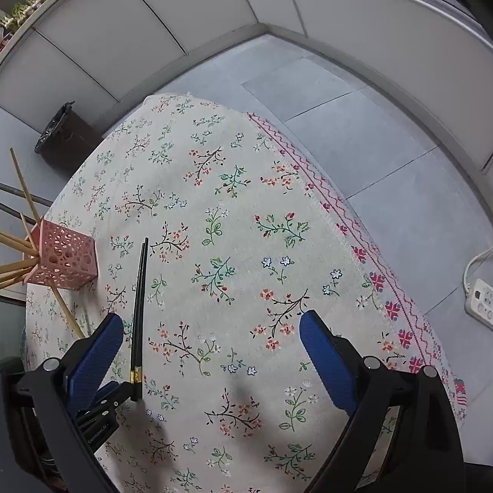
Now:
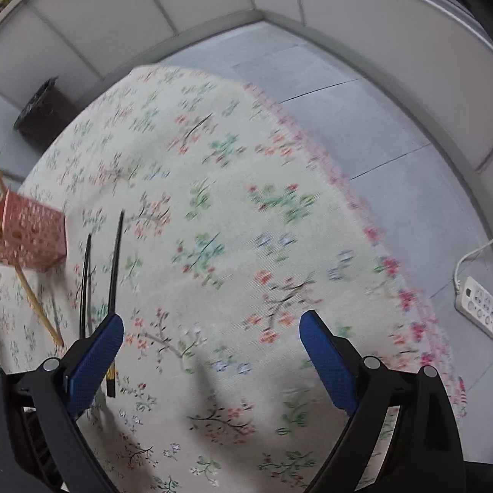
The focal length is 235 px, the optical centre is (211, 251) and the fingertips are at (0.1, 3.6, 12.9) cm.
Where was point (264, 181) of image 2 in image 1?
[267, 210]
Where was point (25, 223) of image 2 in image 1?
[59, 249]
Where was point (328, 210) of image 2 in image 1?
[322, 234]
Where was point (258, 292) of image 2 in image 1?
[263, 307]
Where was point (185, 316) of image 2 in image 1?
[203, 327]
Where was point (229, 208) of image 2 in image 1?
[238, 235]
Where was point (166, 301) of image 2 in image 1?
[187, 315]
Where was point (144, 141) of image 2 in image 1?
[162, 173]
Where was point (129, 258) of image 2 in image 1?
[154, 279]
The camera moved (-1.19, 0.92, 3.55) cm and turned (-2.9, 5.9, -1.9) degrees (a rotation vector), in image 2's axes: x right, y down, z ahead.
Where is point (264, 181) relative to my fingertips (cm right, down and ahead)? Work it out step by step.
Match in image 1: (267, 210)
Lens distortion: small
Without the rotation = (267, 210) rotated by (2.9, -5.9, 1.9) degrees = (244, 200)
Disparity in x = 244 - 264 = -20 px
Pixels from centre = 244 - 211 = 33 px
Depth = (focal length × move right - pixels from centre × move ahead) / disparity = (235 × (-1.19) - 33 × 3.55) / (-20) = (-279.65 - 117.15) / (-20) = -396.8 / (-20) = 19.8 cm
Right of the camera ≈ 4.6 cm
Down from the camera ≈ -6.2 cm
Offset = (right, down, depth) - fingertips = (4.6, -6.2, 19.8) - (0.1, 3.6, 12.9) = (4.5, -9.8, 6.9) cm
Between the fingers? no
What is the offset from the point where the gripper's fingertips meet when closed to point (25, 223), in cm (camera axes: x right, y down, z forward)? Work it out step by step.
Match in image 1: (59, 249)
Lens distortion: too large to triangulate
Estimated depth ≈ 21.4 cm
Right of the camera ≈ -22.3 cm
Down from the camera ≈ -3.3 cm
Offset = (right, down, depth) - fingertips = (-22.3, -3.3, 21.4) - (0.1, 3.6, 12.9) = (-22.4, -6.9, 8.5) cm
Between the fingers? no
